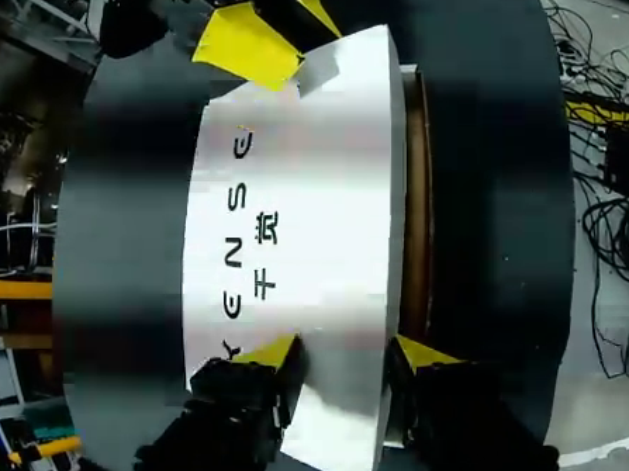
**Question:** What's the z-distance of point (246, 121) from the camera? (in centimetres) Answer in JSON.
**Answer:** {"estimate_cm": 14.0}

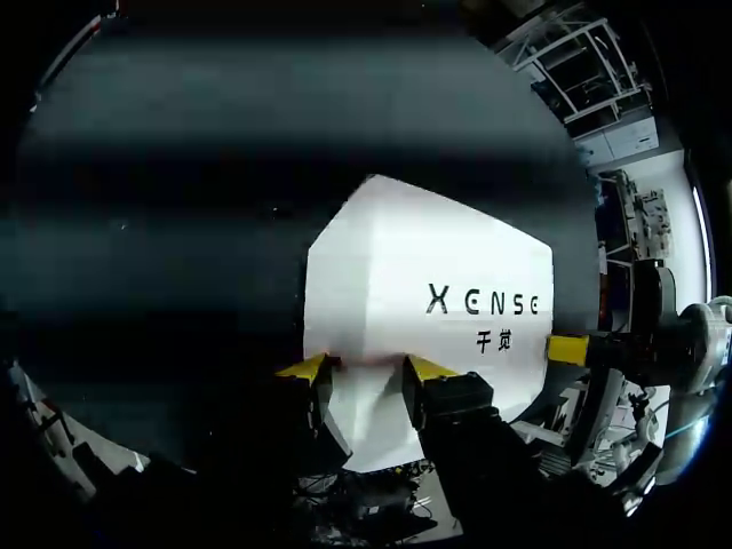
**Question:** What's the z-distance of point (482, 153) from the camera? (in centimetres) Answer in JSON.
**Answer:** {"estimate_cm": 21.3}

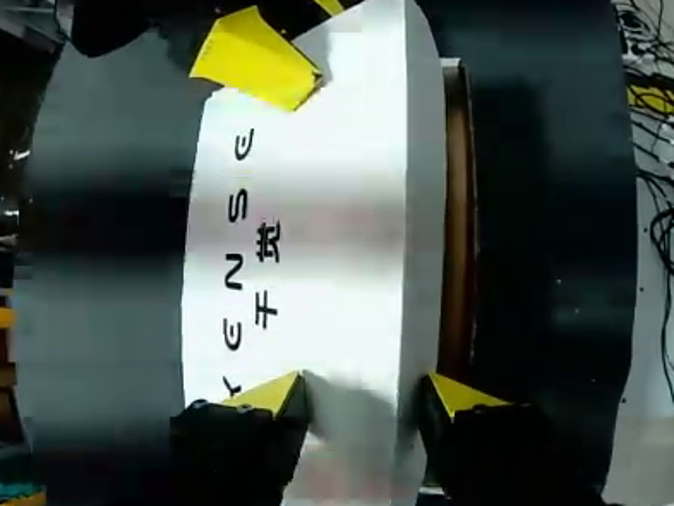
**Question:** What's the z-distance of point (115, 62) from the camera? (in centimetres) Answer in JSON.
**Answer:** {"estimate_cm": 30.6}

